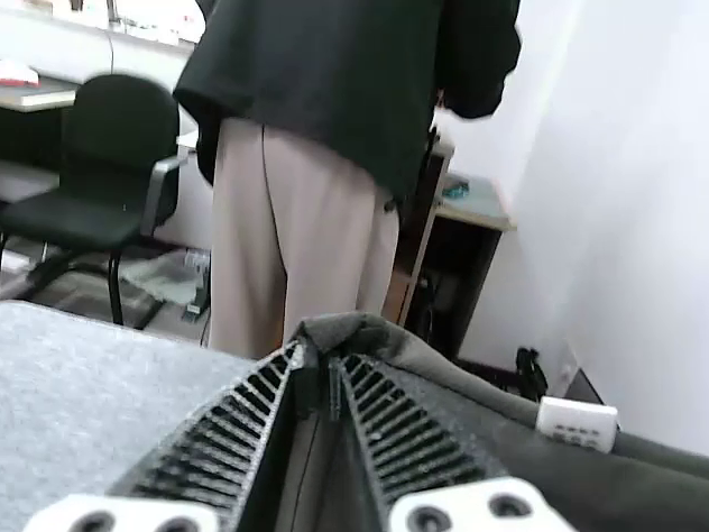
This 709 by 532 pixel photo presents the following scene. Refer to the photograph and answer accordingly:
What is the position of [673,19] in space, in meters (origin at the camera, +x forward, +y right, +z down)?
(0.989, 0.615, -0.475)

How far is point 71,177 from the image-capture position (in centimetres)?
166.1

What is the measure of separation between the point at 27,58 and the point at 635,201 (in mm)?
1936

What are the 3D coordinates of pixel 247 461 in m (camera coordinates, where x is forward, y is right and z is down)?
(0.087, -0.018, 0.033)

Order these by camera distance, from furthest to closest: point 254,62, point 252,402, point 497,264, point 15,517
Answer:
point 497,264, point 254,62, point 15,517, point 252,402

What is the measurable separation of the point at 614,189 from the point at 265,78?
880 millimetres

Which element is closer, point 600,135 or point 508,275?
point 600,135

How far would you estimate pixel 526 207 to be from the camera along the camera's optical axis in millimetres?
1539

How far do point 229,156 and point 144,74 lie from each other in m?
1.212

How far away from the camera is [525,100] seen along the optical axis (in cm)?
144.4

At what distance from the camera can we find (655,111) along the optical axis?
1049mm

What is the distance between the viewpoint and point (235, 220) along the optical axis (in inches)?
30.51

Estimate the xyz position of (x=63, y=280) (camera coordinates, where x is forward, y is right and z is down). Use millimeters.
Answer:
(1808, -1041, 50)

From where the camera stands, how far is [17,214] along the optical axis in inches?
54.83

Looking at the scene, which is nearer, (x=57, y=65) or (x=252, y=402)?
(x=252, y=402)

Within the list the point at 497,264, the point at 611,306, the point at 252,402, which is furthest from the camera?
the point at 497,264

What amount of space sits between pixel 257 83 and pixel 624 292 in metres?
0.919

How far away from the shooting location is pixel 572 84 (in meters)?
1.317

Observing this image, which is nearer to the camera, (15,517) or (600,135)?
(15,517)

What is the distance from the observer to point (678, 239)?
0.997 meters

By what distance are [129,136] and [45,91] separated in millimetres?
301

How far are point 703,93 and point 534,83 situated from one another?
542 millimetres

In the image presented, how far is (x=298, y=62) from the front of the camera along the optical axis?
65.0 cm
